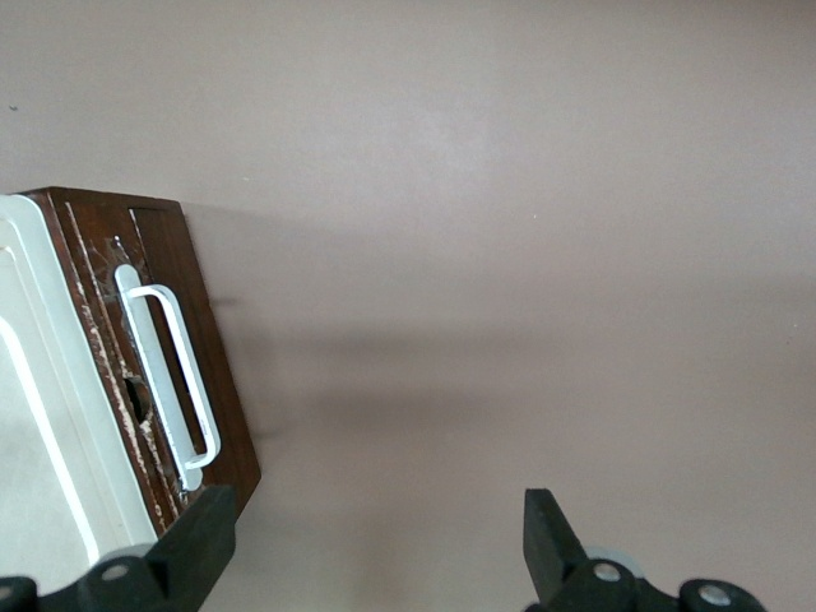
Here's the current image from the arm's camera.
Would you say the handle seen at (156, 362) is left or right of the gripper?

My answer: left.

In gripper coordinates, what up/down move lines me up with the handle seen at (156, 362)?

It's 1.4 in down in the gripper's frame.

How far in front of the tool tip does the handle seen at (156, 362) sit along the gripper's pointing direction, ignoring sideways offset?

Close to 10.6 in.

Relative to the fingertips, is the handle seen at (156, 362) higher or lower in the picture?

In the picture, the handle seen at (156, 362) appears higher than the fingertips.

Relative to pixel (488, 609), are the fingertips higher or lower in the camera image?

In the camera image, the fingertips appear higher than pixel (488, 609).

